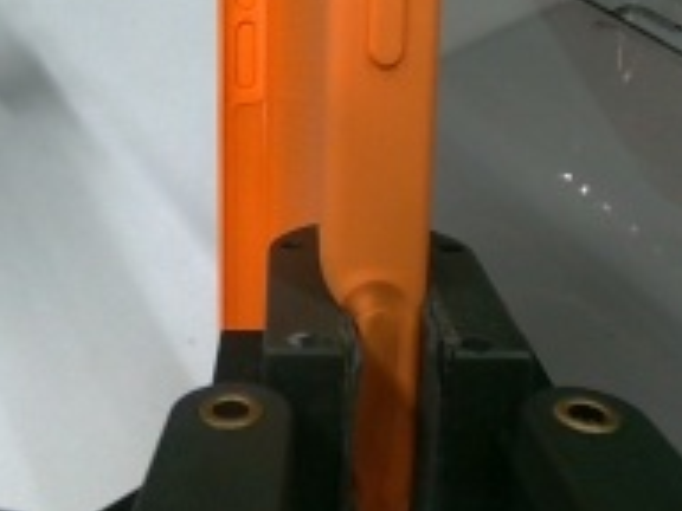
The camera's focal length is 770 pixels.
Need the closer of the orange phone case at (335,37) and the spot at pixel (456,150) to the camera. Going with the orange phone case at (335,37).
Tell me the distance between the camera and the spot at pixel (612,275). It's about 8.2 in away.
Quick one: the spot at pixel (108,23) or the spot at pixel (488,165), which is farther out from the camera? The spot at pixel (108,23) is more distant.
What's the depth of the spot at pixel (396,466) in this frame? 3.2 in from the camera.
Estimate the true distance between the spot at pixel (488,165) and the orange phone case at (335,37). Looks like 6.6 in.
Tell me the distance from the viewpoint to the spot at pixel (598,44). 10.8 in, roughly.
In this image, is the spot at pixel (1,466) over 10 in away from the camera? no
